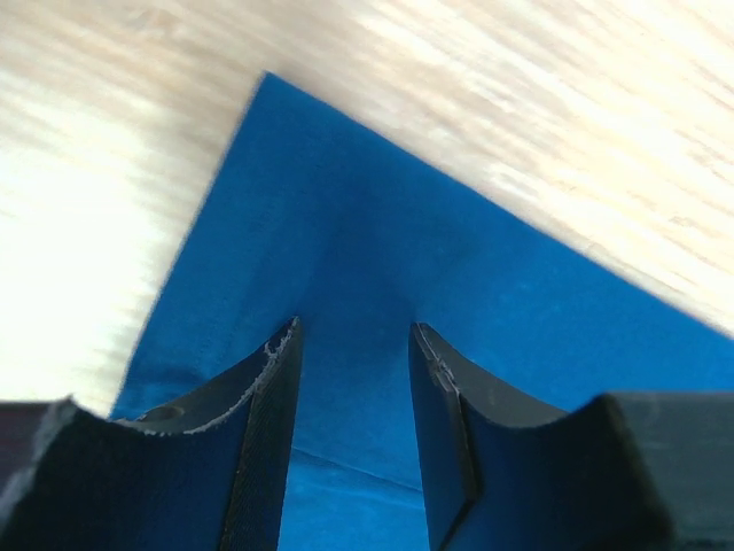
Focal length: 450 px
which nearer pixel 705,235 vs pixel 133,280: pixel 133,280
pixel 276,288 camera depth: 0.148 metres
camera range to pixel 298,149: 0.138 metres
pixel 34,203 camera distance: 0.131 metres
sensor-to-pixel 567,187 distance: 0.157 metres
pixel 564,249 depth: 0.161 metres
